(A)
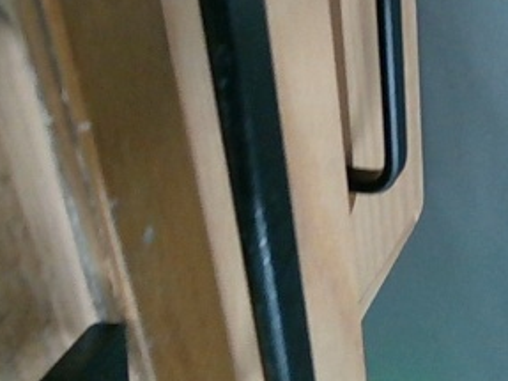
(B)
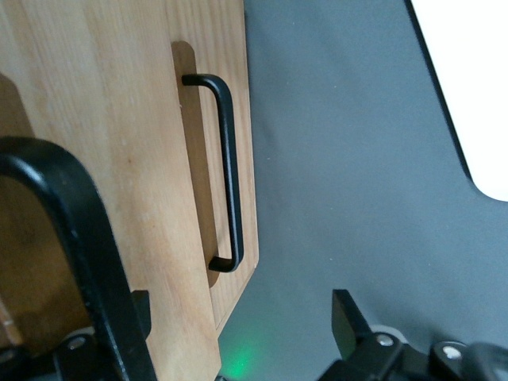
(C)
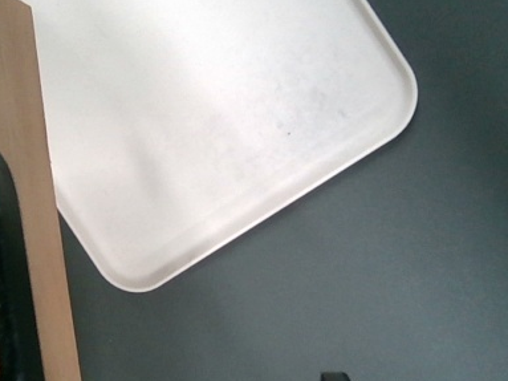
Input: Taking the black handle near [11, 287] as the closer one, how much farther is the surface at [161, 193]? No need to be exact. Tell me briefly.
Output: Around 268 millimeters deeper.
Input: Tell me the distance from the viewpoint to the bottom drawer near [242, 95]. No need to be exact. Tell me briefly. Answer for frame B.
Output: Looks like 329 millimeters.
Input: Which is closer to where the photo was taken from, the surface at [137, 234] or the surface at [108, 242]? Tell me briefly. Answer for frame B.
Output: the surface at [108, 242]
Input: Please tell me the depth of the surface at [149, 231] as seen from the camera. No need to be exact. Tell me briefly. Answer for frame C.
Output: 394 millimeters.
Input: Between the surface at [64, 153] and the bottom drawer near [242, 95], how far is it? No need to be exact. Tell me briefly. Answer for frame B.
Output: It's about 271 millimeters.
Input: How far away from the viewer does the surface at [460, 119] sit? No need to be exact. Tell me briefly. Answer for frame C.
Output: About 369 millimeters from the camera.
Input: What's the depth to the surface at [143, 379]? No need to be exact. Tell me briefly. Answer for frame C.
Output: Around 412 millimeters.
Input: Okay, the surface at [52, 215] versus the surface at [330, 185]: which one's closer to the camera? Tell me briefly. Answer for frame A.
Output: Going with the surface at [52, 215].
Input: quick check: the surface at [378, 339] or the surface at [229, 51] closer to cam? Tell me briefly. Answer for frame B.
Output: Going with the surface at [378, 339].
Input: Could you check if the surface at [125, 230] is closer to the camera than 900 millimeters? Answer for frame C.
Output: Yes.
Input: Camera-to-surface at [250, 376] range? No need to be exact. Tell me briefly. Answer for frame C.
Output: It's roughly 404 millimeters from the lens.
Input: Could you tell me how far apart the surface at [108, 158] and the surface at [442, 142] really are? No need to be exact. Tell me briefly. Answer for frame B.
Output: I'd say 298 millimeters.
